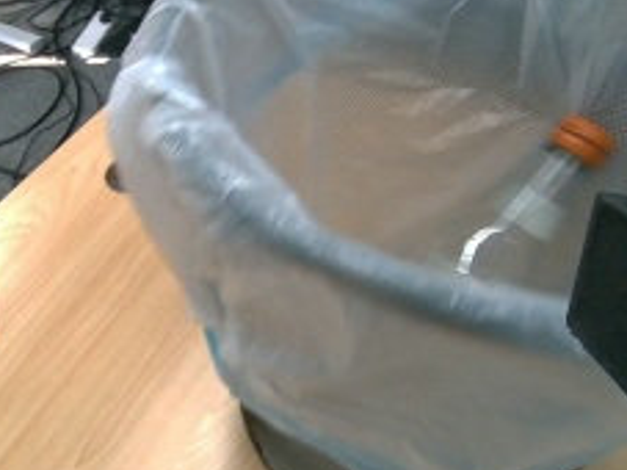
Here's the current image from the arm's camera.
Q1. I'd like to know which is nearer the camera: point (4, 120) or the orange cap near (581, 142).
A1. orange cap near (581, 142)

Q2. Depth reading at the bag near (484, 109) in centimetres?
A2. 32.5

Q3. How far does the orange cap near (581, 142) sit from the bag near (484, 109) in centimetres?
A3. 4.9

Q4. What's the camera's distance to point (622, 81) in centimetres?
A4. 28.8

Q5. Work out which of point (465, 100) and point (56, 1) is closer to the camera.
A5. point (465, 100)

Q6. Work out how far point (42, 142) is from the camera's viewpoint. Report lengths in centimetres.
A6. 147.1

